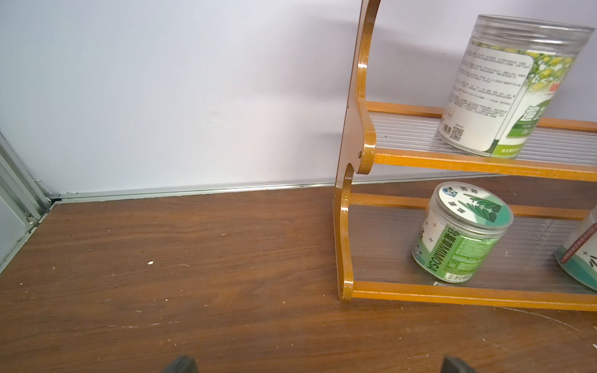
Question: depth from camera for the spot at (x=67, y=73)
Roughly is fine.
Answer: ~37cm

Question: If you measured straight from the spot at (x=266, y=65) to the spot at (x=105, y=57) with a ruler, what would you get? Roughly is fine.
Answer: ~21cm

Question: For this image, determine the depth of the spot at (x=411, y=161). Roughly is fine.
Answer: ~23cm

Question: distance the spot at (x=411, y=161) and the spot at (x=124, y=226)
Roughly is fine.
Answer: ~40cm

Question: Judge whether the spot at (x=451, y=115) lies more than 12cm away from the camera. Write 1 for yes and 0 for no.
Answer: 1

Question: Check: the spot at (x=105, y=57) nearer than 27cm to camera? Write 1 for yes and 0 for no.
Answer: 0

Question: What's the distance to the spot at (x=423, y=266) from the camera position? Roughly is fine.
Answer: ~30cm

